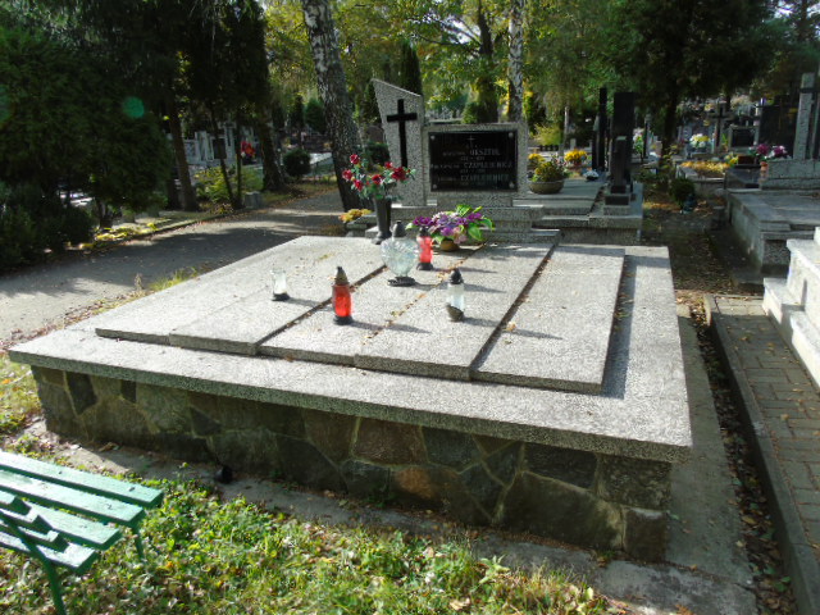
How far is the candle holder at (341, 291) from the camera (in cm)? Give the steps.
Endpoints: (340, 266), (343, 324)
True span ≈ 28.9 cm
Span in pixels = √((343 − 340)² + (324 − 266)²) = 58 px
Focal length ≈ 590 px
Depth = focal length × true span / span in pixels = 590 × 28.9 / 58 = 294.0 cm
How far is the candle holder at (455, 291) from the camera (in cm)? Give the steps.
Endpoints: (456, 267), (455, 321)
True span ≈ 27.6 cm
Span in pixels = √((456 − 455)² + (321 − 267)²) = 54 px
Depth = focal length × true span / span in pixels = 590 × 27.6 / 54 = 301.6 cm
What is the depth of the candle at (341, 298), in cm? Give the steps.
Endpoints: (340, 266), (343, 324)
True span ≈ 28.9 cm
Span in pixels = √((343 − 340)² + (324 − 266)²) = 58 px
Depth = focal length × true span / span in pixels = 590 × 28.9 / 58 = 294.0 cm
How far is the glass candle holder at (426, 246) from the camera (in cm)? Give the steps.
Endpoints: (424, 227), (426, 270)
True span ≈ 28.5 cm
Span in pixels = √((426 − 424)² + (270 − 227)²) = 43 px
Depth = focal length × true span / span in pixels = 590 × 28.5 / 43 = 391.0 cm
